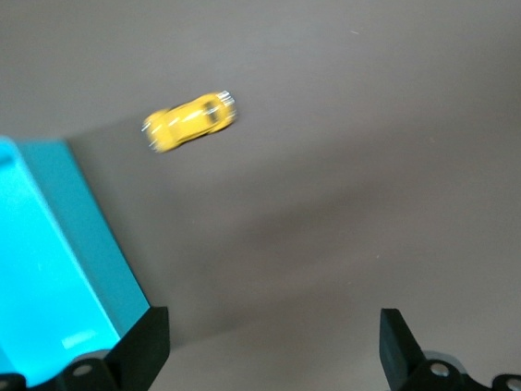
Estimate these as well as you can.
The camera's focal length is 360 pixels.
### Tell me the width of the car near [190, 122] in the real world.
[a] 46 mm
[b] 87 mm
a

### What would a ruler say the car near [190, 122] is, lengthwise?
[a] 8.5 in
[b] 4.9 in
b

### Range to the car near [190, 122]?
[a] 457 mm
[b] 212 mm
a

